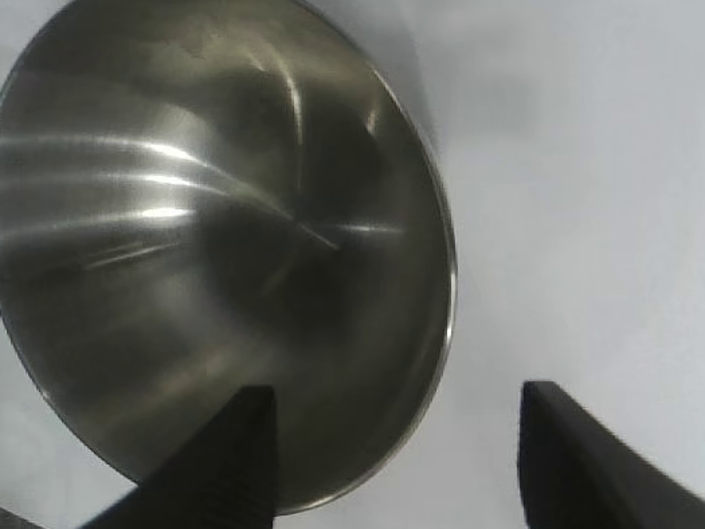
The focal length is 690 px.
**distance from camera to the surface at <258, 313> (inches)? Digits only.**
13.1

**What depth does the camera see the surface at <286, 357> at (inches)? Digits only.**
13.1

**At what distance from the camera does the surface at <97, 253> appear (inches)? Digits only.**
12.2

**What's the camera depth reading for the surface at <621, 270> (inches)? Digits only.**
11.2

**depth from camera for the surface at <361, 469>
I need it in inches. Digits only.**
9.7

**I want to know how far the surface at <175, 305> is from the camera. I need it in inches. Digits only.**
13.0

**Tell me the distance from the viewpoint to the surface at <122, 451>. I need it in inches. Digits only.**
11.1

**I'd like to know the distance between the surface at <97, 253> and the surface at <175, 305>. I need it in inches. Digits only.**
1.7

